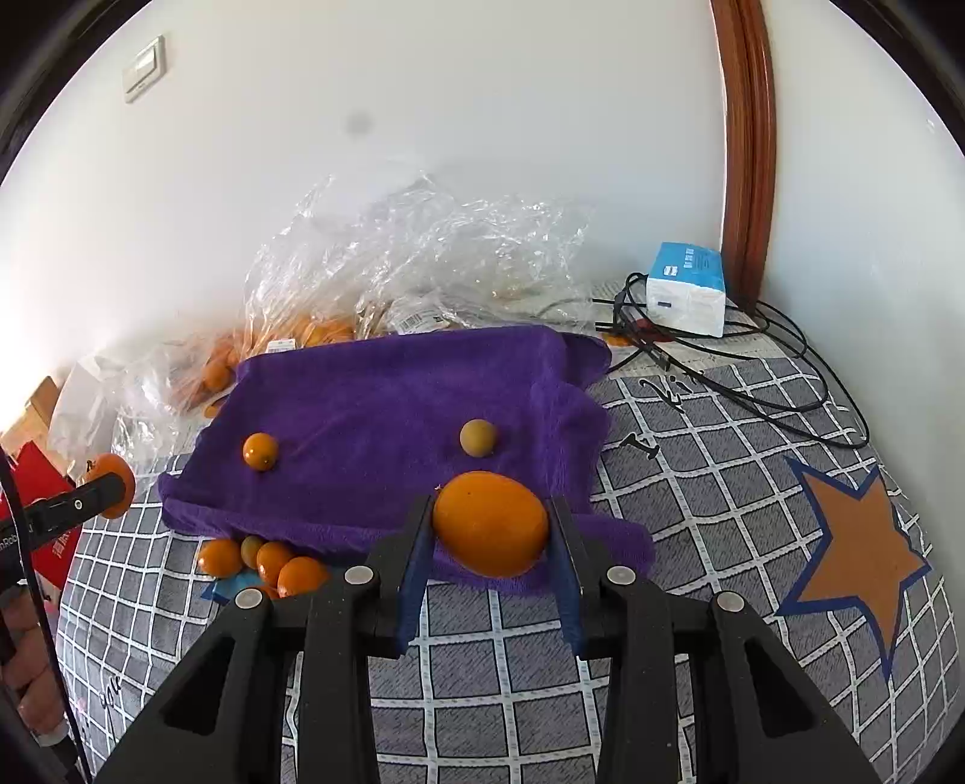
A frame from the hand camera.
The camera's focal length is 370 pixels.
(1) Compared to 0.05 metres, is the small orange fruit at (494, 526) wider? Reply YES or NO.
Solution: NO.
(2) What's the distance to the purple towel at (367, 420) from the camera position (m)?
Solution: 0.312 metres.
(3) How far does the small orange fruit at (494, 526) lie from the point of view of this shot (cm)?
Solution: 10.1 centimetres.
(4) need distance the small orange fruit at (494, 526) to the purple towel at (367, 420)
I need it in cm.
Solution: 23.8 centimetres.
